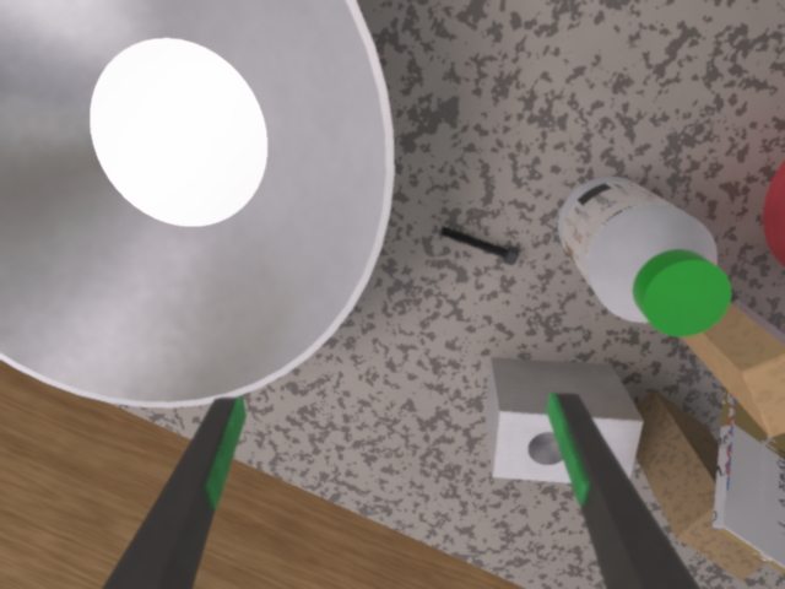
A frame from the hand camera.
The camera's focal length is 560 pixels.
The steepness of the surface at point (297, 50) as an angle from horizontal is 44 degrees.
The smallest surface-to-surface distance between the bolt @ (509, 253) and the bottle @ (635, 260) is 2.3 cm.
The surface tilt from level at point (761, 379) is 0 degrees.
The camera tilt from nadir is 22 degrees.
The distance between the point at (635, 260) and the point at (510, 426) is 11.4 cm.
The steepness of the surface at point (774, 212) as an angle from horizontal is 84 degrees.
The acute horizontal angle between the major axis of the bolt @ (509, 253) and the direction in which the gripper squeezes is 20 degrees.
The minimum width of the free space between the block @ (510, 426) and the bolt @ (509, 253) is 6.1 cm.
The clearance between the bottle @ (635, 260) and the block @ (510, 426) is 6.2 cm.
